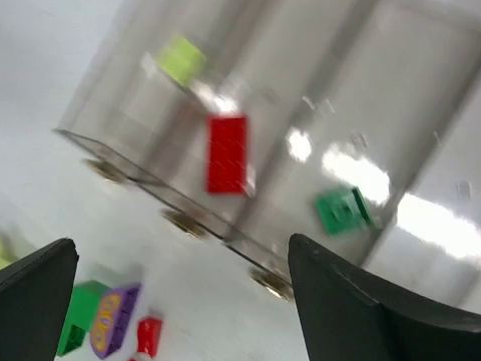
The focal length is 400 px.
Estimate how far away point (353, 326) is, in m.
0.09
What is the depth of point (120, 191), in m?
0.37
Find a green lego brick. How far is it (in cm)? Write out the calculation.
Location: (344, 212)
Opposite edges: (321, 218), (365, 203)
Size in the image = √((365 − 321)² + (218 − 203)²) = 46 px
True size ≈ 3.2 cm
Distance = focal length × true size ÷ size in the image = 400 × 3.2 ÷ 46 = 27.8 cm
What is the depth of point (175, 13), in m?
0.36
